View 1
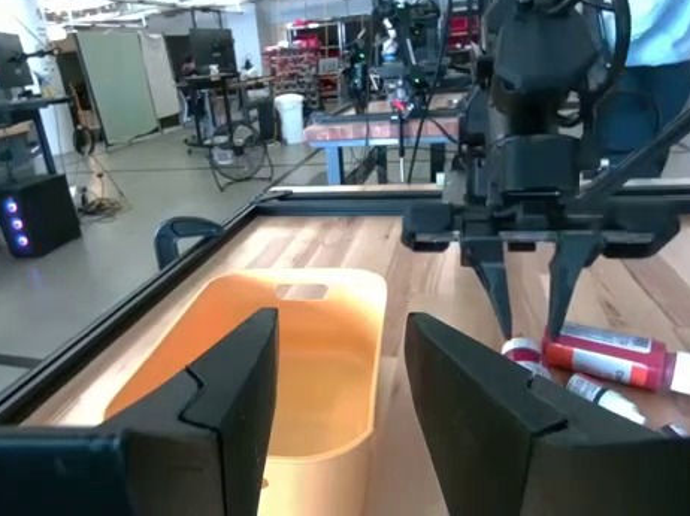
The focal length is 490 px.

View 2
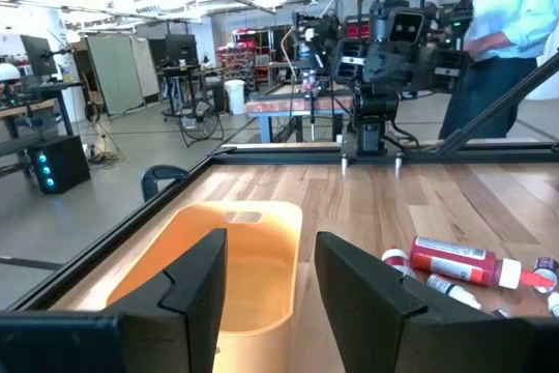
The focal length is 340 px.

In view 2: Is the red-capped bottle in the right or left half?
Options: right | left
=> right
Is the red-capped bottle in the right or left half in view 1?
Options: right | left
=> right
